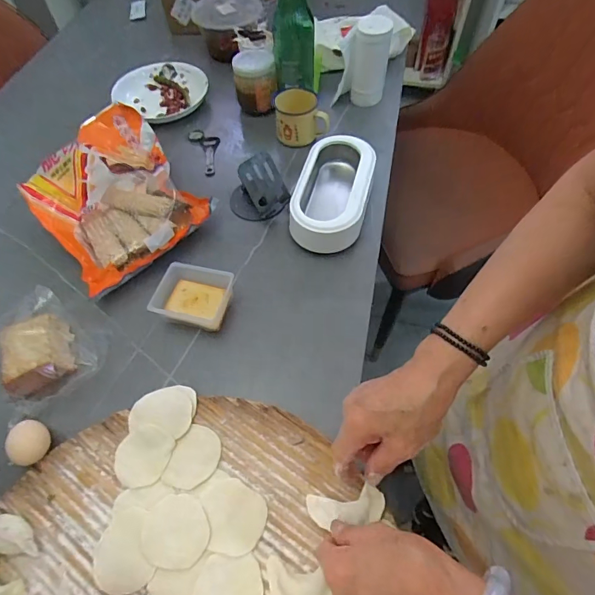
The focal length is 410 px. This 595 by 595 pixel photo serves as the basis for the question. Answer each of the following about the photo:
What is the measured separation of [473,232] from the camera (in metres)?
0.968

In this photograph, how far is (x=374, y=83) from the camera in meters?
0.719

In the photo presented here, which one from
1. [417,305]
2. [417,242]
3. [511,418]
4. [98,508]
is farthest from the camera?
[417,305]

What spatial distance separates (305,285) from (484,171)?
2.389 ft

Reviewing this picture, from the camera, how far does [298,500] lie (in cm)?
40.4

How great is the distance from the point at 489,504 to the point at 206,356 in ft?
1.130

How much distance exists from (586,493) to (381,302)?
90.2 centimetres

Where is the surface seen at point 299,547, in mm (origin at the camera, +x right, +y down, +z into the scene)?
(2, 230, 385)

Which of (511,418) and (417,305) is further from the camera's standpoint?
(417,305)

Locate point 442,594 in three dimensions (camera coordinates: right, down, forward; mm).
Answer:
(95, 193, 274)

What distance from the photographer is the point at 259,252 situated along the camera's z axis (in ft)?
1.921

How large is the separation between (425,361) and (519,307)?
0.086 metres

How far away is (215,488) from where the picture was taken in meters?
0.405

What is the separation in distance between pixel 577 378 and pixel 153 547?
387mm

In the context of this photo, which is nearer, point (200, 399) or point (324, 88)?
point (200, 399)

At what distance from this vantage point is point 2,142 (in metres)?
0.751

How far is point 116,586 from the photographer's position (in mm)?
370

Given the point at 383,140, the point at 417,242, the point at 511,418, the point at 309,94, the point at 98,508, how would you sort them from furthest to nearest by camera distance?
the point at 417,242 → the point at 383,140 → the point at 309,94 → the point at 98,508 → the point at 511,418

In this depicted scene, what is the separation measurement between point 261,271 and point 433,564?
0.385 m

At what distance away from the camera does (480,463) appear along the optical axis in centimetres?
43.4

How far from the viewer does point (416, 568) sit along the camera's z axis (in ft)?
0.931

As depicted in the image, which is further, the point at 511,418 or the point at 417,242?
the point at 417,242

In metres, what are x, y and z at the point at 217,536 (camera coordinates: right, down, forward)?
(-0.075, 0.222, 0.385)
